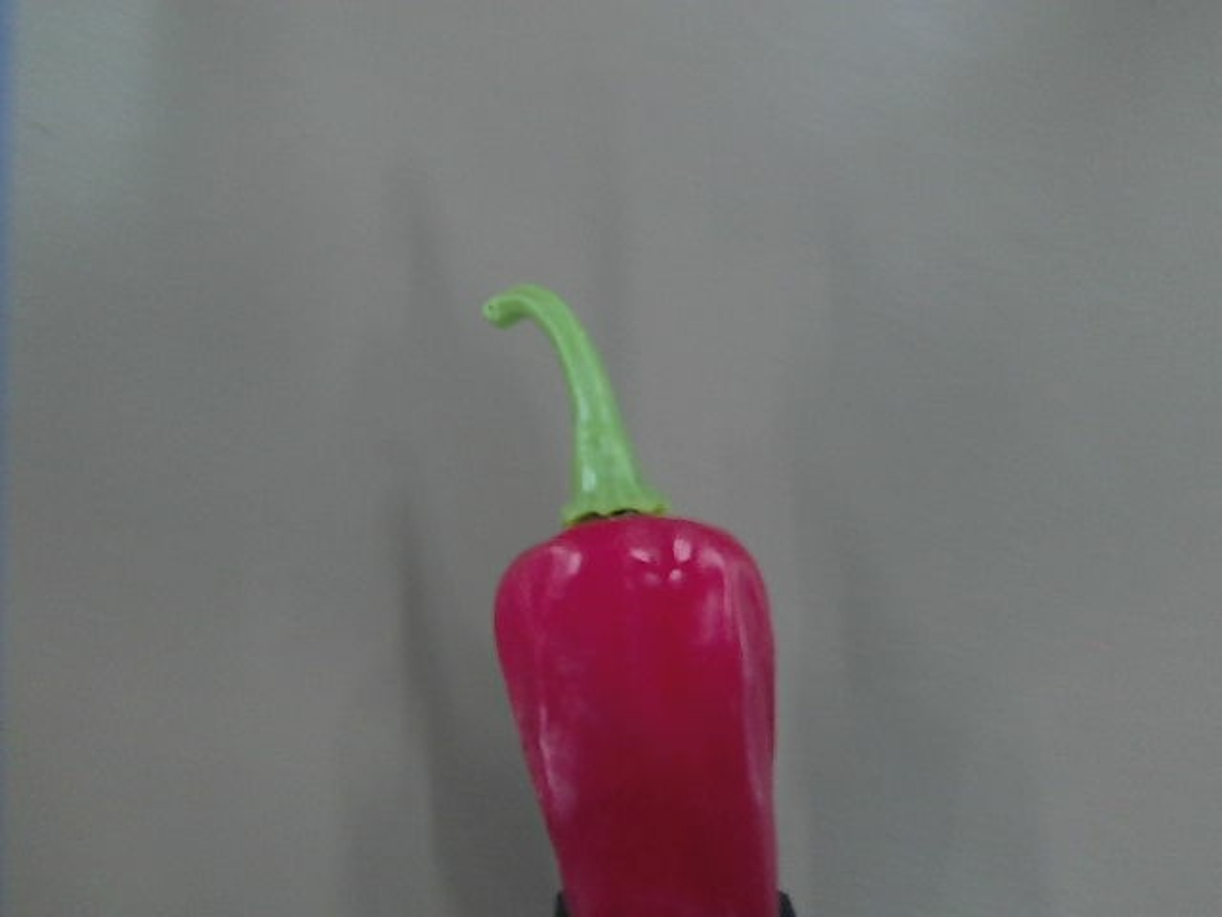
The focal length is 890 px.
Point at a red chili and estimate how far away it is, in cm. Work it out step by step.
Pixel: (634, 631)
Edge pixels: (496, 606), (766, 598)
Apparent size = √((766 - 496)² + (606 - 598)²) = 270 px
Physical size ≈ 4.0 cm
Depth = focal length · physical size / apparent size = 890 · 4.0 / 270 = 13.2 cm
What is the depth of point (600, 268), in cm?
22.5
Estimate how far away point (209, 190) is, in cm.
22.3
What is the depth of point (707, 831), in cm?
12.3
